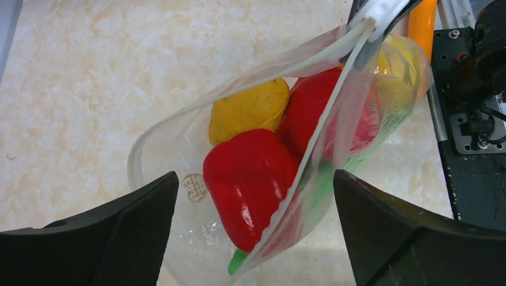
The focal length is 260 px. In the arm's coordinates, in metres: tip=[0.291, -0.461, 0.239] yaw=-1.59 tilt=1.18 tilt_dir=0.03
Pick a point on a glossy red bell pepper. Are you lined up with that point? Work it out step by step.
Glossy red bell pepper: pixel (250, 165)
Spot straight below the gripper: (261, 183)
Error right in the image ≈ -0.007 m
Error up in the image ≈ 0.012 m
Image right, in the arm's axes = (cos(yaw), sin(yaw)) = (cos(-1.59), sin(-1.59)) = (-0.019, -1.000)
Image up, in the arm's axes = (-sin(yaw), cos(yaw)) = (1.000, -0.019)
Move = error right * image right + error up * image up = -0.007 * (-0.019, -1.000) + 0.012 * (1.000, -0.019) = (0.012, 0.007) m
New position = tip + move = (0.291, -0.461) + (0.012, 0.007) = (0.303, -0.454) m
Length of the move = sqrt(0.012^2 + 0.007^2) = 0.014 m
Lined up (within 0.02 m)? 0.014 < 0.02, so yes
